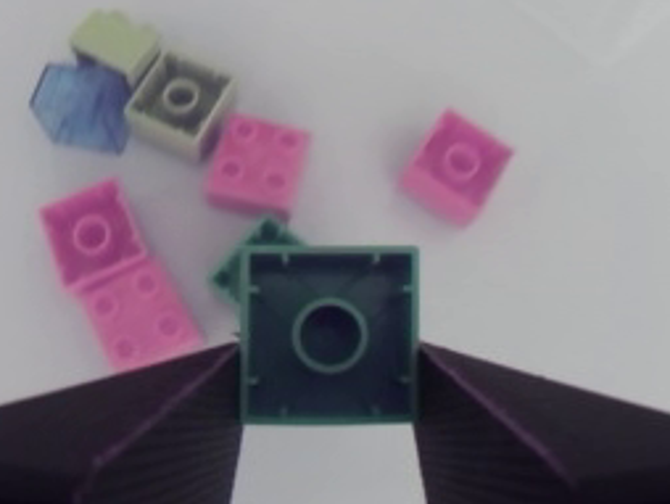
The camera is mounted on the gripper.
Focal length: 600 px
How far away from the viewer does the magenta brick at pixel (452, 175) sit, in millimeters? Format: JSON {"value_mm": 217}
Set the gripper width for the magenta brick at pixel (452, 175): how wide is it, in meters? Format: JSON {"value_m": 0.030}
